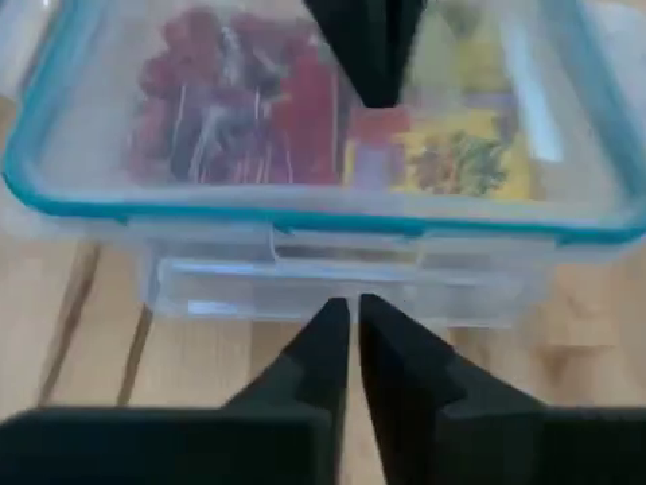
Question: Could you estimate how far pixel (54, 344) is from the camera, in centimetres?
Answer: 18.7 cm

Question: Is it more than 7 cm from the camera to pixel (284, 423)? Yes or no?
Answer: No

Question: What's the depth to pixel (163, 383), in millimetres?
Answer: 183 mm

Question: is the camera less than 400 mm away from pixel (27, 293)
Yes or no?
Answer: Yes

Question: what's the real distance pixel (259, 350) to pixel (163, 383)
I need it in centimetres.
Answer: 4.2 cm

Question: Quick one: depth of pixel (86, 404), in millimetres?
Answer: 177 mm

